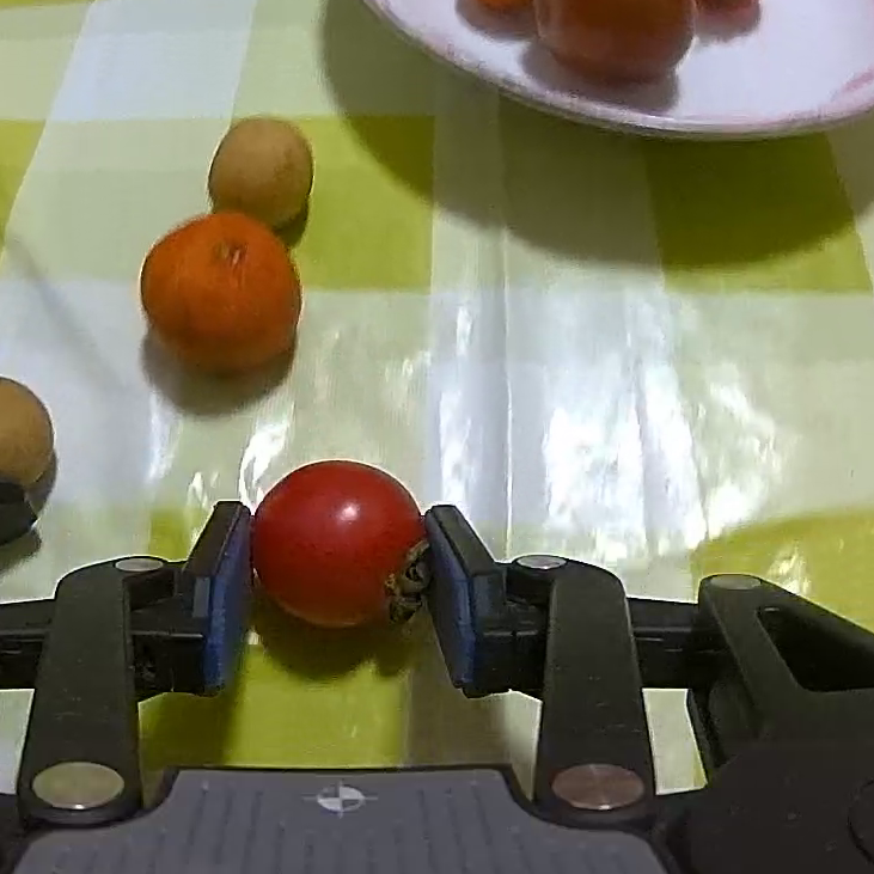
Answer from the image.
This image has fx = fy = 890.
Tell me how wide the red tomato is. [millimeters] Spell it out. Twenty-five millimetres.
